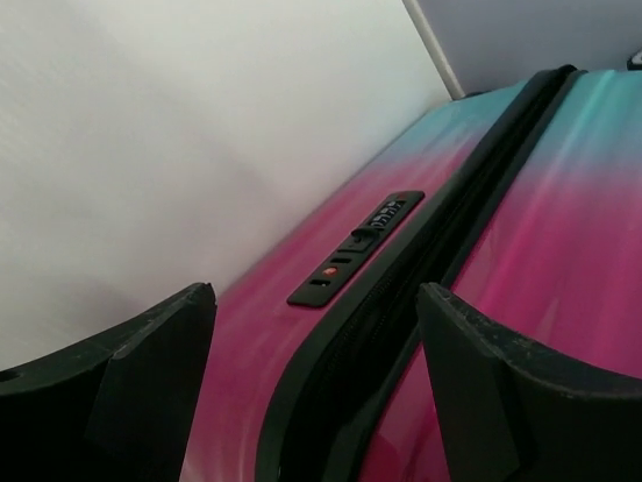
What distance separates the spot at x=541, y=477 from the camera, in cm?
6.6 centimetres

What distance separates the spot at x=509, y=462 from the camera, in cm?
7.6 centimetres

What distance separates the spot at x=320, y=170 from the camera, in cm?
31.9 centimetres

What distance separates the spot at x=277, y=136 from the camera, in cm?
28.8 centimetres

